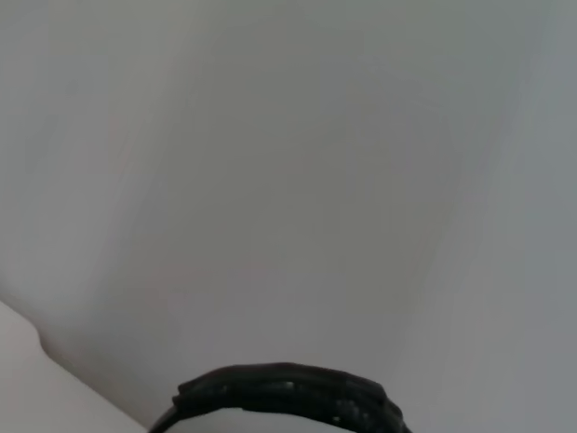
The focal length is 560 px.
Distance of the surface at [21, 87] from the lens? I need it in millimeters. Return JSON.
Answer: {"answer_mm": 566}
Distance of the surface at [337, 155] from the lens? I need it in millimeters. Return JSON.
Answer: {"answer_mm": 417}
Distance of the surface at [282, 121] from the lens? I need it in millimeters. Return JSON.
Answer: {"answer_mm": 437}
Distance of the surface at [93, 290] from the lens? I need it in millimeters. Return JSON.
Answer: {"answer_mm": 527}
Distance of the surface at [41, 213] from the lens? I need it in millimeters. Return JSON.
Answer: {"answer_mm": 556}
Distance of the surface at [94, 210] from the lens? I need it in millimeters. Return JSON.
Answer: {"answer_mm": 525}
